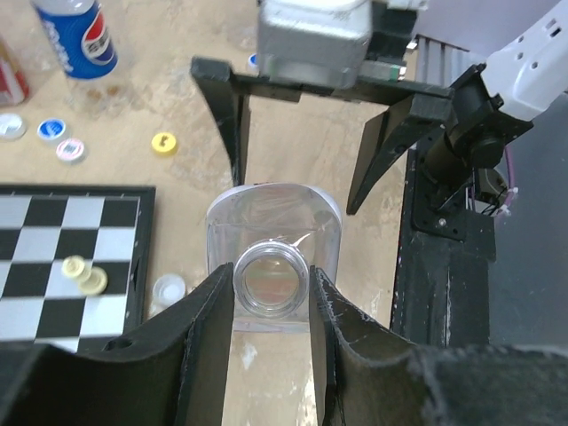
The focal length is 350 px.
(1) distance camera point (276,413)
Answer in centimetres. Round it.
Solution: about 32 cm
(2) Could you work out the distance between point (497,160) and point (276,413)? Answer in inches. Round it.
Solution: about 14 in
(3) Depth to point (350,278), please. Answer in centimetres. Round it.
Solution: about 40 cm
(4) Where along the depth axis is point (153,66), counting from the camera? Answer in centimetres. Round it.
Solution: about 49 cm
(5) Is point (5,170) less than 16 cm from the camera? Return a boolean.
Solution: false
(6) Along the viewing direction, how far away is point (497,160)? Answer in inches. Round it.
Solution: about 15 in
